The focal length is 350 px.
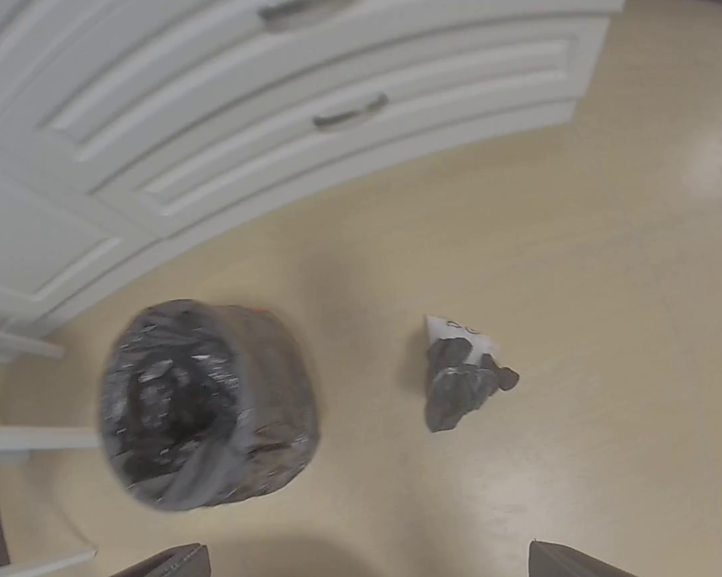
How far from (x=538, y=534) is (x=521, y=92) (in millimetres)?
684

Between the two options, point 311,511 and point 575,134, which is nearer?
point 311,511

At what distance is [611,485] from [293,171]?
2.305 ft

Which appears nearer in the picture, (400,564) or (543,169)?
(400,564)

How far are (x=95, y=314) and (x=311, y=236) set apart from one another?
0.569 m

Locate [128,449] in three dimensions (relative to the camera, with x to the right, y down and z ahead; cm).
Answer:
(-28.3, 17.6, 33.4)

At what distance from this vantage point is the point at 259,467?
0.294m

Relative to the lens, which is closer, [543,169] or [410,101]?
[410,101]

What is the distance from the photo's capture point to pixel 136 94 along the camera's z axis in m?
0.358

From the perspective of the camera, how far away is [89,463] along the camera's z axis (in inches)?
23.13

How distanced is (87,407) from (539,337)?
934mm

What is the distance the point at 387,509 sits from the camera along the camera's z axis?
44.5 centimetres

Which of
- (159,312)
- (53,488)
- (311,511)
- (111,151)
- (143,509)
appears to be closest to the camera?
(159,312)

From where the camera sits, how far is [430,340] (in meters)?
0.505

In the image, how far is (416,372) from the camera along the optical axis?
51.2cm

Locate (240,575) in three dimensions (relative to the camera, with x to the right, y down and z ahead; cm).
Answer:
(-21.8, 48.4, 44.6)

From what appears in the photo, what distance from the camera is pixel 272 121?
0.479 m

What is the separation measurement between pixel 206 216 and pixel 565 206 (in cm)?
62.9

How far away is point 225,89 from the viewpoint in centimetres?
40.2

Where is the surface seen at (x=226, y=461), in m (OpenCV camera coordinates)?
(-0.126, 0.154, 0.280)

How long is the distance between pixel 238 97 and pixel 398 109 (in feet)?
0.751

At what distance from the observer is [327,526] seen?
0.453 metres

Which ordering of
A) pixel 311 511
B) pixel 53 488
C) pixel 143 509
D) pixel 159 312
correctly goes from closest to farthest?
pixel 159 312 < pixel 311 511 < pixel 143 509 < pixel 53 488
